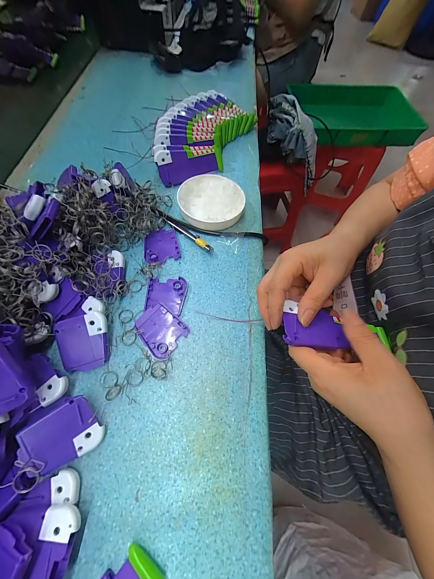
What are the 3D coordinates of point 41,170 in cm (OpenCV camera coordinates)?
(-31.1, -21.1, 38.6)

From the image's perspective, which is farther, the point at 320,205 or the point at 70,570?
the point at 320,205

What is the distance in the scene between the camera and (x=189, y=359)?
0.868 ft

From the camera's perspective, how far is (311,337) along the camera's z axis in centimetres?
22.0

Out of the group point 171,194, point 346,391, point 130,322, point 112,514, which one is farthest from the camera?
point 171,194

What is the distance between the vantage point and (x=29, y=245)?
0.841 feet

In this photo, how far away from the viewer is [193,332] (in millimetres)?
279

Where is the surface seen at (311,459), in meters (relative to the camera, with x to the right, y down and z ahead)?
(0.131, 0.234, 0.301)

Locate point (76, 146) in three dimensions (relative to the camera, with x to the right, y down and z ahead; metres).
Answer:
(-0.271, -0.276, 0.420)

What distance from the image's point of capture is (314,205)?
1252 millimetres

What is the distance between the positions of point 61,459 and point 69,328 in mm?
123

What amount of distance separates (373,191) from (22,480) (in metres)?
0.55

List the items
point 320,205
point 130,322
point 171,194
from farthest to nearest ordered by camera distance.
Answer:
point 320,205 → point 171,194 → point 130,322

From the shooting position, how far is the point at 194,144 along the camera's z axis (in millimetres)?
387

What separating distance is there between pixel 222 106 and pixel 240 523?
648mm

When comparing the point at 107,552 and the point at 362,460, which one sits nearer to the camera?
the point at 107,552

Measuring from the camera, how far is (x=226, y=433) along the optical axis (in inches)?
9.18

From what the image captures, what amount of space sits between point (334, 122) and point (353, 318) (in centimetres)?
129.5

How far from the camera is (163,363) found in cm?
26.0

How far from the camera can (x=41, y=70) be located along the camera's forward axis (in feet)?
1.78

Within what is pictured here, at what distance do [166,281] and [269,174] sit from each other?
0.70m

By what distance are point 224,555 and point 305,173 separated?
96.5cm
